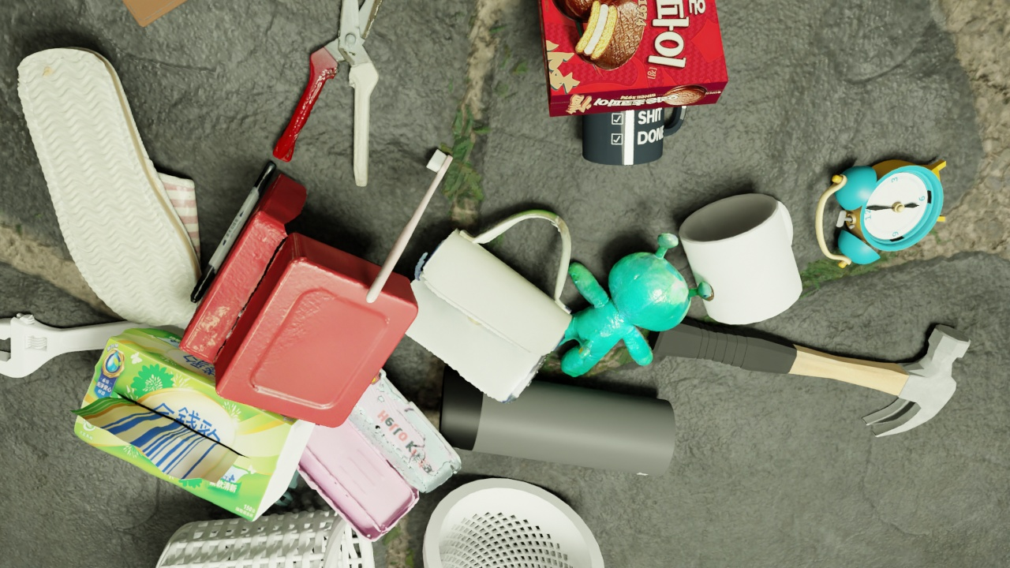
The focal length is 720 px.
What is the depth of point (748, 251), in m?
0.645
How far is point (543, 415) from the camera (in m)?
0.719
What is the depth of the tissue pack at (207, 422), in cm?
65.0
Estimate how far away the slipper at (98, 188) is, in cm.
66.0
